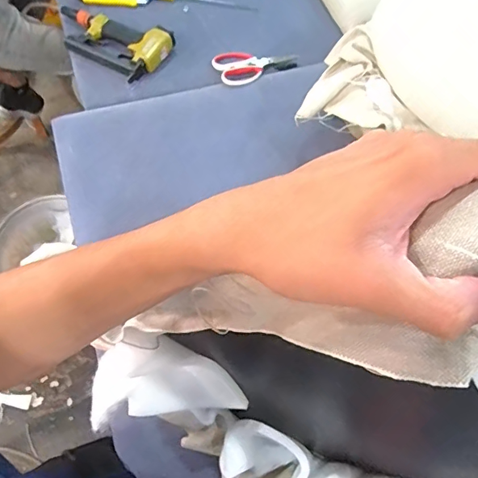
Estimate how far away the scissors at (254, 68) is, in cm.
94.0
